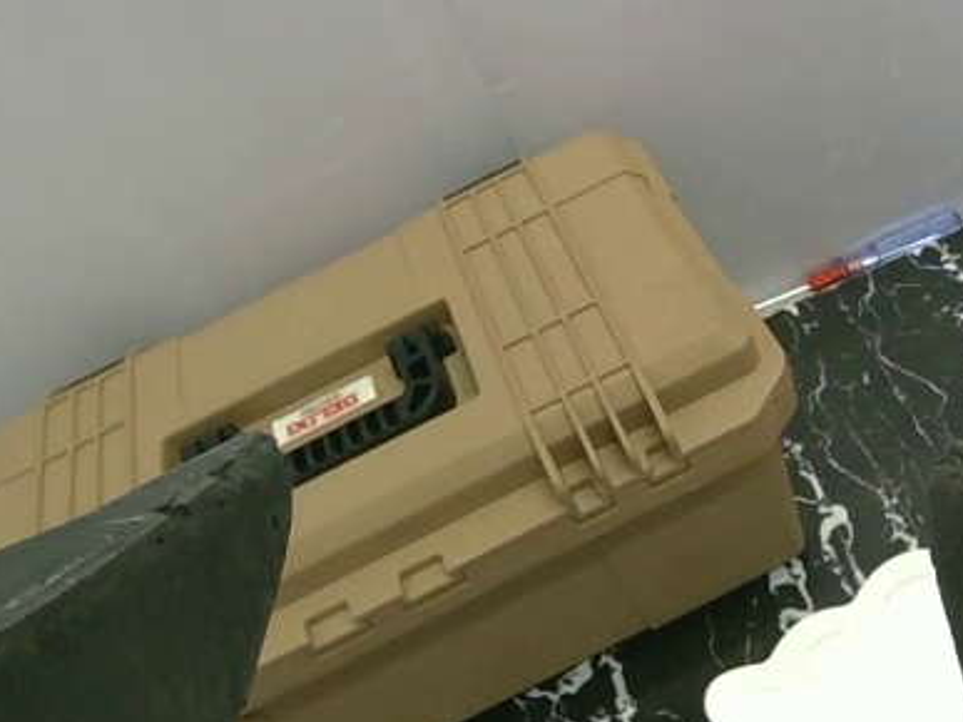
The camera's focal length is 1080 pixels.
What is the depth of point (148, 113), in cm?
60.6
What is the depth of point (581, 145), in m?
0.63
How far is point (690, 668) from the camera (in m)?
0.63
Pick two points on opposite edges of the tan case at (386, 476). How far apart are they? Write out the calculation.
Physical span ≈ 26.7 cm
Opposite edges: (289, 285), (500, 700)
Apparent span = √((500 − 289)² + (700 − 285)²) = 466 px
